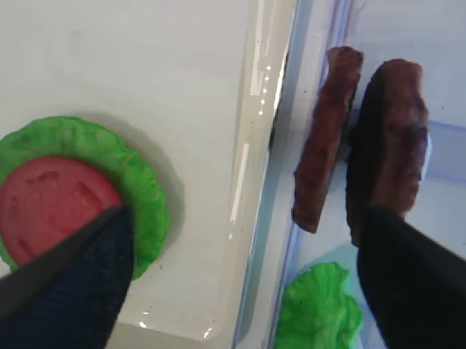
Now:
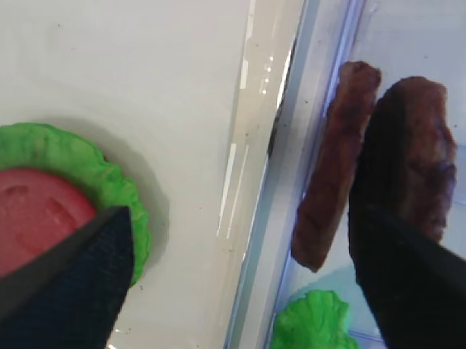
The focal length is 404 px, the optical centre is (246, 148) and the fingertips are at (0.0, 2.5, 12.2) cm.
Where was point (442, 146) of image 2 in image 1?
[415, 112]
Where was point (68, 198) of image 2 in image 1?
[94, 182]
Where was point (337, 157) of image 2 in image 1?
[325, 125]
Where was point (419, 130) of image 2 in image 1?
[396, 100]
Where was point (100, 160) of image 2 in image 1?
[122, 147]
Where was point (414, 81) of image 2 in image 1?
[394, 62]
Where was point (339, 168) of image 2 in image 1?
[327, 134]
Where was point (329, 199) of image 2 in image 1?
[319, 160]
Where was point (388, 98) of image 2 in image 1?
[374, 80]
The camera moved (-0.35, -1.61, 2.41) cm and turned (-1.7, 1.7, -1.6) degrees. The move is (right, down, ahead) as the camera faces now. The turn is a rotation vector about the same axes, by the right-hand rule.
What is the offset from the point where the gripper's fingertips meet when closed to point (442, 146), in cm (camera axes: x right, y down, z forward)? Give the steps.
Match in image 1: (415, 112)
Lens distortion: small
Corrected for the turn = (415, 112) rotated by (1.7, -1.7, 1.6) degrees = (403, 105)
Parallax in y = 105 - 146 = -41 px
Pixels from centre = 105 - 148 = -43 px
Depth = (focal length × move down - pixels from centre × move ahead) / parallax = (404 × (-1.61) - (-43) × 2.41) / (-41) = (-650.44 - (-103.63)) / (-41) = -546.81 / (-41) = 13.3 cm
Right of the camera = (x - centre x) × depth / focal length = (442 - 246) × 13.3 / 404 = 6.5 cm
Down from the camera = (y - centre y) × depth / focal length = (146 - 148) × 13.3 / 404 = -0.1 cm
From the fingertips = (right, down, depth) - fingertips = (6.5, -0.1, 13.3) - (0.0, 2.5, 12.2) = (6.5, -2.6, 1.1) cm
Between the fingers? no
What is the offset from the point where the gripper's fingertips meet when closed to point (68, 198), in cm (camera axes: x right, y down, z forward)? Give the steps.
Match in image 1: (94, 182)
Lens distortion: small
Corrected for the turn = (94, 182) rotated by (1.7, -1.7, 1.6) degrees = (80, 166)
Parallax in y = 166 - 198 = -32 px
Pixels from centre = 166 - 148 = 18 px
Depth = (focal length × move down - pixels from centre × move ahead) / parallax = (404 × (-1.61) - 18 × 2.41) / (-32) = (-650.44 - 43.38) / (-32) = -693.82 / (-32) = 21.7 cm
Right of the camera = (x - centre x) × depth / focal length = (68 - 246) × 21.7 / 404 = -9.6 cm
Down from the camera = (y - centre y) × depth / focal length = (198 - 148) × 21.7 / 404 = 2.7 cm
From the fingertips = (right, down, depth) - fingertips = (-9.6, 2.7, 21.7) - (0.0, 2.5, 12.2) = (-9.6, 0.2, 9.5) cm
Between the fingers? no
